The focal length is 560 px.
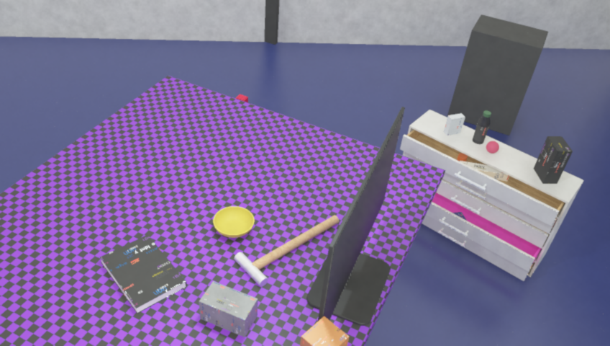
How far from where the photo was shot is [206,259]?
4.864 ft

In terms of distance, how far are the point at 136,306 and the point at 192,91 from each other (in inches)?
38.98

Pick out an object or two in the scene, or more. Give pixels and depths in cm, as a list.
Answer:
- monitor [350,246]: 121.9 cm
- hammer [280,251]: 149.2 cm
- box [228,308]: 128.5 cm
- book [143,273]: 140.4 cm

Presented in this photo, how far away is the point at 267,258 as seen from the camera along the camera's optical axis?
146.9 cm

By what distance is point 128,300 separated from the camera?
1.36 m

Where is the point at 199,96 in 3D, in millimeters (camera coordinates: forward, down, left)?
(2076, -282, 391)

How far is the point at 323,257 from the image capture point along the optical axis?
4.978 feet

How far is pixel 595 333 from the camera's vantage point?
7.236ft

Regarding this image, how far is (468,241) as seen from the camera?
2.46m

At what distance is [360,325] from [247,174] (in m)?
0.63

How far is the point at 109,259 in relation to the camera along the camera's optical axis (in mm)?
1431

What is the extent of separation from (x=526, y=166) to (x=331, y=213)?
3.415 feet

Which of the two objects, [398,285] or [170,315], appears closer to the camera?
[170,315]

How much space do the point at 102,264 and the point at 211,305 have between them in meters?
0.35

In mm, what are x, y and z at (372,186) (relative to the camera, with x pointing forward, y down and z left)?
(1254, 30, -151)

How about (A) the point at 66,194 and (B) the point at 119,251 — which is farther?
(A) the point at 66,194

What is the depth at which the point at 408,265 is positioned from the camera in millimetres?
2403

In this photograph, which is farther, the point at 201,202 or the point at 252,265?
the point at 201,202
